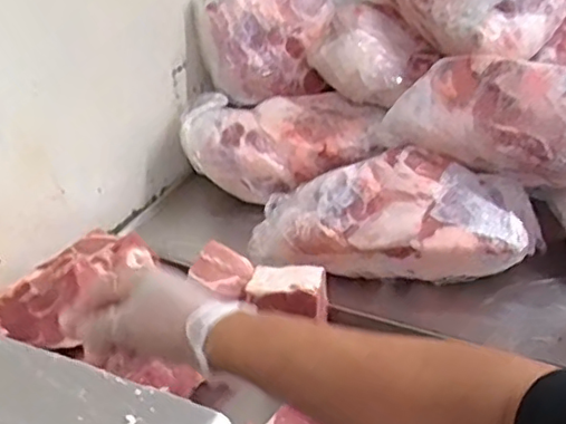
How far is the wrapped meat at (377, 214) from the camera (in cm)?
97.3
